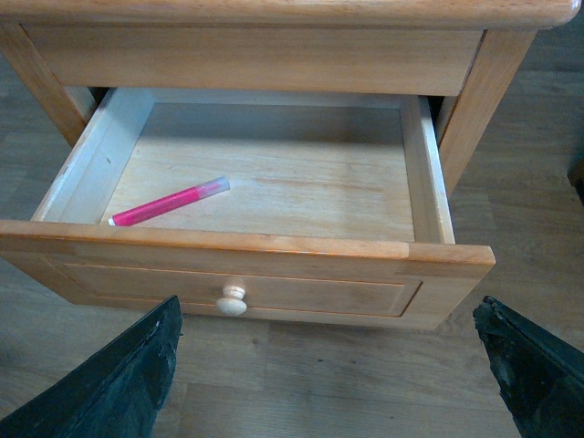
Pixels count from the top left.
1. How far is the spot at 412,106 from me, looking through this camera? Report lengths in m. Return JSON.
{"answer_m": 0.396}
2. How far is the spot at 549,165 from me, looking through this camera? Report lengths in m. Return JSON.
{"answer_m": 0.796}
3. distance from camera to the spot at 371,165? Report lengths in m. Return JSON.
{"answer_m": 0.421}
4. For this image, determine the depth of the spot at 472,95. Report lengths in m. Return JSON.
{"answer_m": 0.316}
5. Tell me whether the spot at 6,146 is closer to the camera than the spot at 183,359. Return JSON.
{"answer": false}
